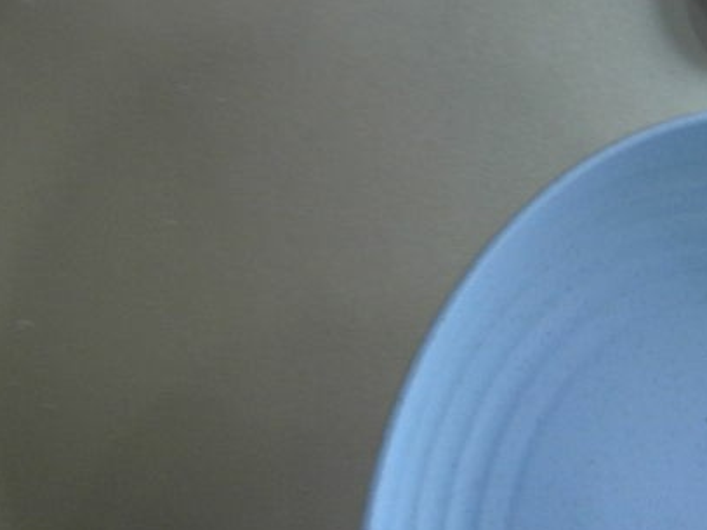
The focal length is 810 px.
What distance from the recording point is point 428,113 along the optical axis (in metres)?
0.269

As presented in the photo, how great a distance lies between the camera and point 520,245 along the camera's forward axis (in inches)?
7.23

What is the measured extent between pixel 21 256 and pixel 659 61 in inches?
9.72

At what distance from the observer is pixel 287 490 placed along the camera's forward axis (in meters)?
0.241

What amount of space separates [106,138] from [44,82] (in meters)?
0.022

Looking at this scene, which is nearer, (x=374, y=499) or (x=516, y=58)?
(x=374, y=499)

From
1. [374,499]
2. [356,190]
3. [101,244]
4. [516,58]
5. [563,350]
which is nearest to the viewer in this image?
[374,499]

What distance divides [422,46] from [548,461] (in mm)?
142

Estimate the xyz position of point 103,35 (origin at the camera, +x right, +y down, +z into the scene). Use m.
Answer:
(-0.070, -0.064, 0.219)

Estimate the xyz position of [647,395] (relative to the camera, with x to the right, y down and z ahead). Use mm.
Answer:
(69, 31, 199)

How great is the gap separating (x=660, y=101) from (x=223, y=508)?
0.222m

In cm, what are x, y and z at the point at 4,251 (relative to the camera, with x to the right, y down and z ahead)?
(-9.1, -0.4, 20.6)

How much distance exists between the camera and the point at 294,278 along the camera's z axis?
244 mm

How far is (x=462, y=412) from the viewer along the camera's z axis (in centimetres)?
18.3

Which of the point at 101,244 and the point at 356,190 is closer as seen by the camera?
the point at 101,244

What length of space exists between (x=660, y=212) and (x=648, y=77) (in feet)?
0.463

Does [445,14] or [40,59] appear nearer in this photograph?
[40,59]

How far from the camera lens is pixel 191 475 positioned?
0.228 meters

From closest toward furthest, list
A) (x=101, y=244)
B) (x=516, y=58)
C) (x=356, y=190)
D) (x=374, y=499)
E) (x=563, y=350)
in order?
(x=374, y=499), (x=563, y=350), (x=101, y=244), (x=356, y=190), (x=516, y=58)

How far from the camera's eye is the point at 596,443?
196 millimetres

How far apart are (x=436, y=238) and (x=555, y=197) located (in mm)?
87

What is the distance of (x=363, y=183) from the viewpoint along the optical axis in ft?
0.842

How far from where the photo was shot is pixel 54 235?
0.212 m
